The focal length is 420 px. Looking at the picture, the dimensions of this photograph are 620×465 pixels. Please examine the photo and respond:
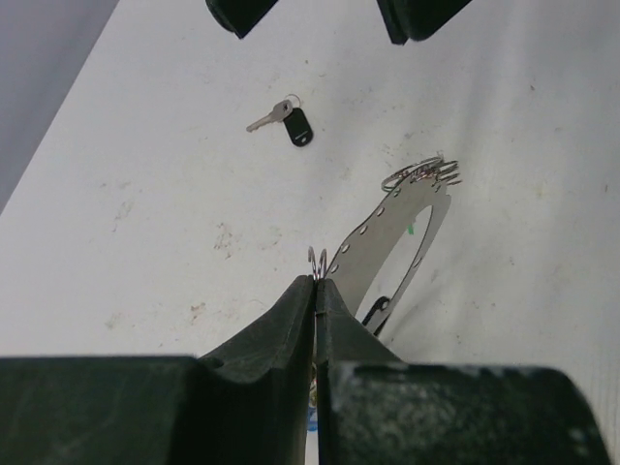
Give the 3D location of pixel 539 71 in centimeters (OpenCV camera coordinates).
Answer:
(18.7, -13.1, 33.1)

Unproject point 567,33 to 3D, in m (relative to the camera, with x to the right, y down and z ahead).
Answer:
(0.212, -0.164, 0.334)

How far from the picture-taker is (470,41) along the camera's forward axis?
36.7 centimetres

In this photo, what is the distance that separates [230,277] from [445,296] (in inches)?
7.33

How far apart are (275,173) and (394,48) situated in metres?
0.165

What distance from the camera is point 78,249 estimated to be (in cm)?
47.0

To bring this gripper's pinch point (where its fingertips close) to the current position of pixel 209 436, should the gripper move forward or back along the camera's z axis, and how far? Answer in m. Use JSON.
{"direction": "back", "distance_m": 0.106}

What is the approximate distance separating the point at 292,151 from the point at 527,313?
0.245m

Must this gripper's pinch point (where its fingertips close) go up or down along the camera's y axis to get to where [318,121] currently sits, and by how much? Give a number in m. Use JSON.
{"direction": "up", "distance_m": 0.124}

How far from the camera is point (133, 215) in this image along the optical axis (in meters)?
0.455

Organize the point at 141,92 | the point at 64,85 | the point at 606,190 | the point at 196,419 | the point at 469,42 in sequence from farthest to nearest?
the point at 64,85 → the point at 141,92 → the point at 469,42 → the point at 606,190 → the point at 196,419

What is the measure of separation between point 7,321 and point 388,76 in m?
0.481

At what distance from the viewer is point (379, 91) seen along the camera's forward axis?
0.387m

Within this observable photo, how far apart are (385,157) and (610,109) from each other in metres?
0.171

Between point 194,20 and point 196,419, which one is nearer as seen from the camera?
point 196,419

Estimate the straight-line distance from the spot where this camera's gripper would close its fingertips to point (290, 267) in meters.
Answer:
0.208

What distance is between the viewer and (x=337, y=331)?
93 mm

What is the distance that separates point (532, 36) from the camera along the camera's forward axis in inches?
13.59

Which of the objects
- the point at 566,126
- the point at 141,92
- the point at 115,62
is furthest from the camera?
the point at 115,62

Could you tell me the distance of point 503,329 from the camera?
0.898 feet

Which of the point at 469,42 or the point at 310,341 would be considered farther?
the point at 469,42

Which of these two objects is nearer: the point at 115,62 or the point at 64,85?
the point at 115,62

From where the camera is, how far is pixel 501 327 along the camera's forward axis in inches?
10.82

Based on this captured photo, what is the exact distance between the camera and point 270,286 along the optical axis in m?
0.357

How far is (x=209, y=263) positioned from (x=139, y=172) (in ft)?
0.525

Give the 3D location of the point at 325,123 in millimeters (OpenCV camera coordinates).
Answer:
(16, -103, 398)

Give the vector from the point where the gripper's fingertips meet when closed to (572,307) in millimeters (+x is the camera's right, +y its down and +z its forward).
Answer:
(168, 30, 113)
